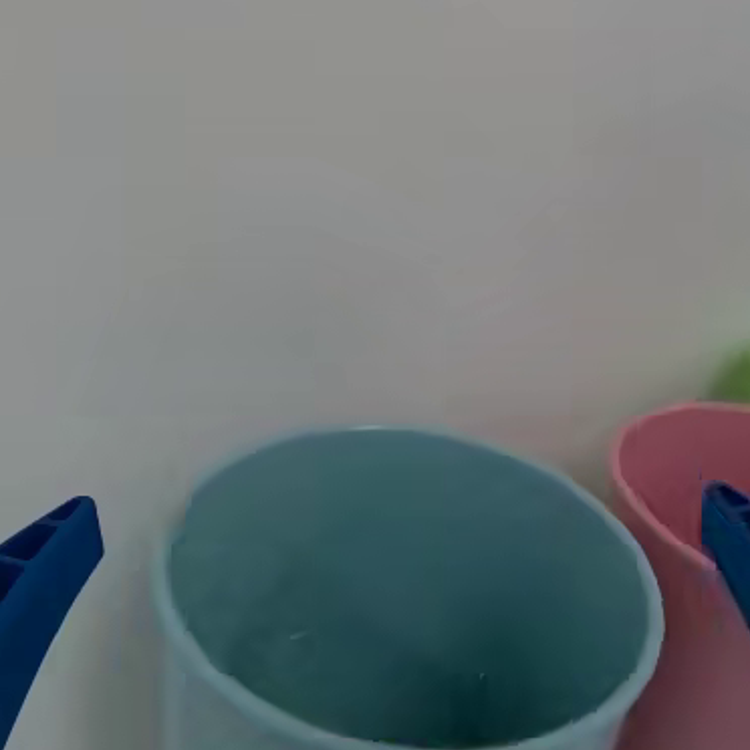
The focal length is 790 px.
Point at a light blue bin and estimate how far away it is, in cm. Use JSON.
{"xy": [355, 678], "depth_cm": 37.5}
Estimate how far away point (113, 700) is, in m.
0.35
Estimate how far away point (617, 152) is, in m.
0.39
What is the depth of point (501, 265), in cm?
38.1
